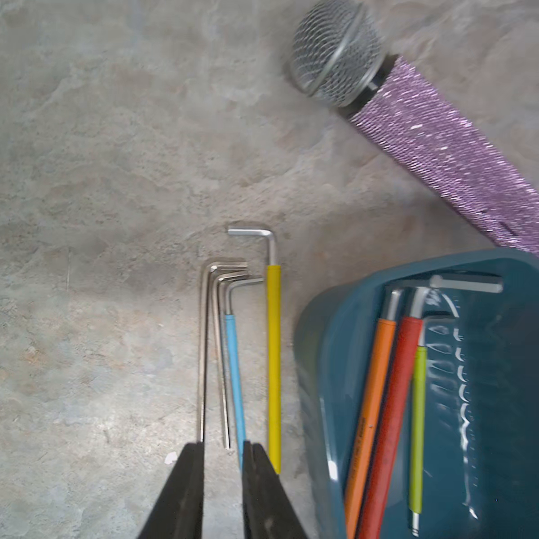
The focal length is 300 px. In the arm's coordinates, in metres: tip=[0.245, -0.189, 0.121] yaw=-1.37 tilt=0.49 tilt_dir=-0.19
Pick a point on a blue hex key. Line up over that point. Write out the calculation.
Blue hex key: at (235, 373)
Where the gripper would land: (197, 350)
Error right in the picture ≈ 0.025 m
Error up in the picture ≈ -0.015 m
Picture right, in the arm's axes = (cos(yaw), sin(yaw)) = (cos(-1.37), sin(-1.37)) = (0.199, -0.980)
Picture up, in the arm's axes = (-sin(yaw), cos(yaw)) = (0.980, 0.199)
Move = error right * picture right + error up * picture up = 0.025 * (0.199, -0.980) + (-0.015) * (0.980, 0.199) = (-0.010, -0.027) m
New position = tip + move = (0.245, -0.189) + (-0.010, -0.027) = (0.235, -0.216) m
Length of the move = sqrt((-0.010)^2 + (-0.027)^2) = 0.029 m
Lined up already (within 0.02 m)? 0.029 >= 0.02, so no
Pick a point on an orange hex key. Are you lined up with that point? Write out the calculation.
Orange hex key: at (370, 400)
Where the gripper would land: (197, 350)
Error right in the picture ≈ 0.126 m
Error up in the picture ≈ -0.039 m
Picture right, in the arm's axes = (cos(yaw), sin(yaw)) = (cos(-1.37), sin(-1.37)) = (0.199, -0.980)
Picture up, in the arm's axes = (-sin(yaw), cos(yaw)) = (0.980, 0.199)
Move = error right * picture right + error up * picture up = 0.126 * (0.199, -0.980) + (-0.039) * (0.980, 0.199) = (-0.013, -0.131) m
New position = tip + move = (0.245, -0.189) + (-0.013, -0.131) = (0.232, -0.320) m
Length of the move = sqrt((-0.013)^2 + (-0.131)^2) = 0.132 m
Lined up (within 0.02 m)? 0.132 >= 0.02, so no
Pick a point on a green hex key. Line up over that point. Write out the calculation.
Green hex key: at (417, 420)
Where the gripper would land: (197, 350)
Error right in the picture ≈ 0.169 m
Error up in the picture ≈ -0.058 m
Picture right, in the arm's axes = (cos(yaw), sin(yaw)) = (cos(-1.37), sin(-1.37)) = (0.199, -0.980)
Picture up, in the arm's axes = (-sin(yaw), cos(yaw)) = (0.980, 0.199)
Move = error right * picture right + error up * picture up = 0.169 * (0.199, -0.980) + (-0.058) * (0.980, 0.199) = (-0.023, -0.177) m
New position = tip + move = (0.245, -0.189) + (-0.023, -0.177) = (0.222, -0.366) m
Length of the move = sqrt((-0.023)^2 + (-0.177)^2) = 0.178 m
Lined up already (within 0.02 m)? 0.178 >= 0.02, so no
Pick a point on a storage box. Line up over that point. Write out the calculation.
Storage box: at (533, 396)
Where the gripper would land: (197, 350)
Error right in the picture ≈ 0.221 m
Error up in the picture ≈ -0.029 m
Picture right, in the arm's axes = (cos(yaw), sin(yaw)) = (cos(-1.37), sin(-1.37)) = (0.199, -0.980)
Picture up, in the arm's axes = (-sin(yaw), cos(yaw)) = (0.980, 0.199)
Move = error right * picture right + error up * picture up = 0.221 * (0.199, -0.980) + (-0.029) * (0.980, 0.199) = (0.016, -0.222) m
New position = tip + move = (0.245, -0.189) + (0.016, -0.222) = (0.261, -0.411) m
Length of the move = sqrt(0.016^2 + (-0.222)^2) = 0.223 m
Lined up already (within 0.02 m)? 0.223 >= 0.02, so no
